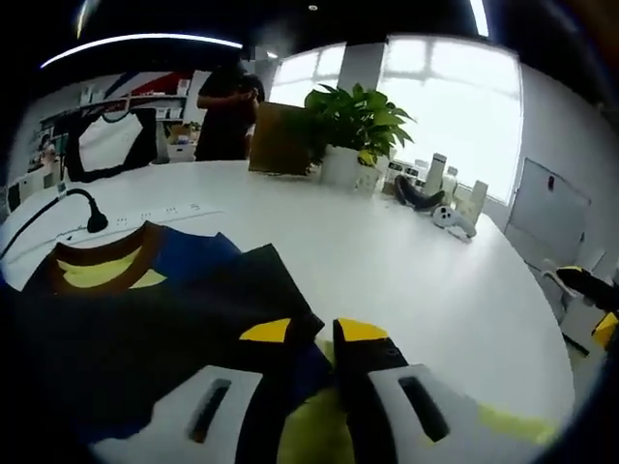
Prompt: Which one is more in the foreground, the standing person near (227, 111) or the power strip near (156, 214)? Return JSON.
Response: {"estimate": "power strip"}

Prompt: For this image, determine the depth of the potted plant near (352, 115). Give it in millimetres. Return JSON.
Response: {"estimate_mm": 549}

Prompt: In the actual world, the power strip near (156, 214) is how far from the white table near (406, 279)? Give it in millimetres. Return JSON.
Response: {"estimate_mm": 345}

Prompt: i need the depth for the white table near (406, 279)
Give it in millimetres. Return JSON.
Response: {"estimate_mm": 205}

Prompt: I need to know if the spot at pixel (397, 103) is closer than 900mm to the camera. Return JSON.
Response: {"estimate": false}

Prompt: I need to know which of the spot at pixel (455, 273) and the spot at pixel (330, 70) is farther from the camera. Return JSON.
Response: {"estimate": "spot at pixel (330, 70)"}

